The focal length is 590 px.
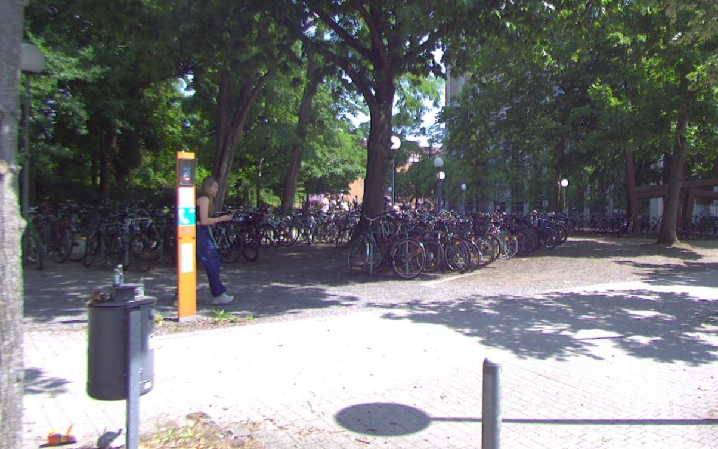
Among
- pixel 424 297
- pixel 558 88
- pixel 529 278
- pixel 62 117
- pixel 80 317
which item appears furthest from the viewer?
pixel 558 88

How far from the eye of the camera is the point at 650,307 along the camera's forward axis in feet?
25.8

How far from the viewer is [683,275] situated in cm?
1150

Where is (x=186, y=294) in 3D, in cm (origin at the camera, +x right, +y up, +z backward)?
(-211, -83, -767)

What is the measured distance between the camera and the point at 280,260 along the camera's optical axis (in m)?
13.5

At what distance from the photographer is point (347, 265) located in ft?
40.2

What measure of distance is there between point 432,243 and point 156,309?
20.6ft

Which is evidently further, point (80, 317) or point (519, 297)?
point (519, 297)

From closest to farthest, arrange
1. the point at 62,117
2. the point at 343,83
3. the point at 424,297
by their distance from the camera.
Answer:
the point at 424,297
the point at 343,83
the point at 62,117

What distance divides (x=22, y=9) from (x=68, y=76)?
62.4 feet

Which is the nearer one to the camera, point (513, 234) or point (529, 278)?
point (529, 278)

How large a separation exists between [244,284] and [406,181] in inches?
2425

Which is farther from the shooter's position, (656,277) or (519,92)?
(519,92)

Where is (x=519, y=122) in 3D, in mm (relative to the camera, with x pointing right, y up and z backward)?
(9135, 5566, -32702)

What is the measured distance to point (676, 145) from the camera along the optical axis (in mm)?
20231

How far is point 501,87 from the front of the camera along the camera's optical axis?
32830mm

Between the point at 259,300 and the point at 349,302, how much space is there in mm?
1201

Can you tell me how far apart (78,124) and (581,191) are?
133 feet

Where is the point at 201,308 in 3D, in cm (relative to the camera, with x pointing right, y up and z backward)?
(-189, -98, -752)

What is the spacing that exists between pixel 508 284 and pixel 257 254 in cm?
603

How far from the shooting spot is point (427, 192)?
68231mm

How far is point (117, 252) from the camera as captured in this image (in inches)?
448

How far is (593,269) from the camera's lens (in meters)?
12.1
